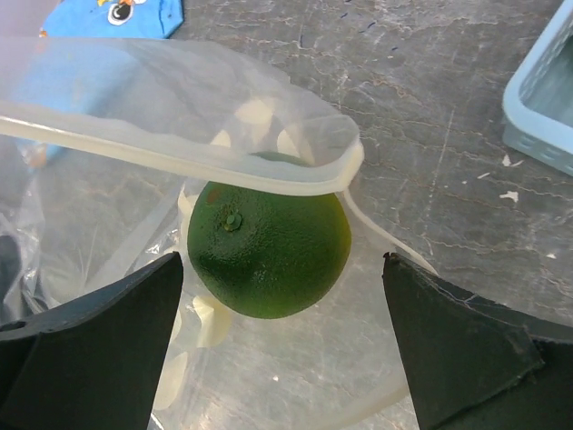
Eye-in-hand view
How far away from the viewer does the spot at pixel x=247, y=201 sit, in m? 0.139 m
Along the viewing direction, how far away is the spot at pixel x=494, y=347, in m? 0.071 m
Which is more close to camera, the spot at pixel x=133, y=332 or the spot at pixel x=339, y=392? The spot at pixel x=133, y=332
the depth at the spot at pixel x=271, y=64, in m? 0.336 m
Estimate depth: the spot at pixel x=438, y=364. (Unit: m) 0.096 m
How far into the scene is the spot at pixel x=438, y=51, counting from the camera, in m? 0.275 m
